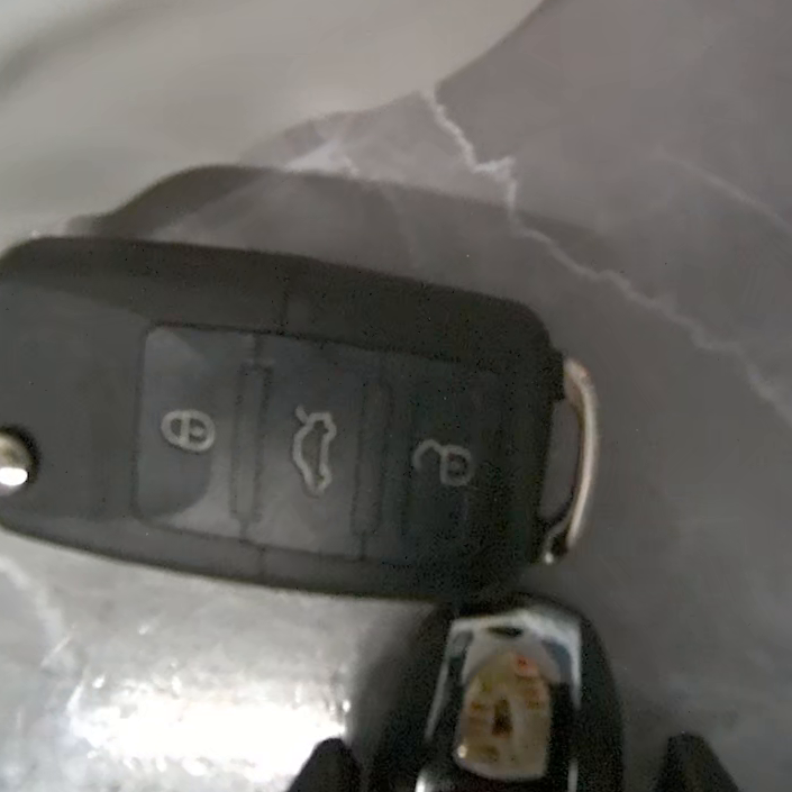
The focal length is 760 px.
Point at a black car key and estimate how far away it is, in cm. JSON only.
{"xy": [253, 416], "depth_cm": 7.9}
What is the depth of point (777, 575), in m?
0.09
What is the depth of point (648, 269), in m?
0.09
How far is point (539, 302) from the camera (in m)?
0.09
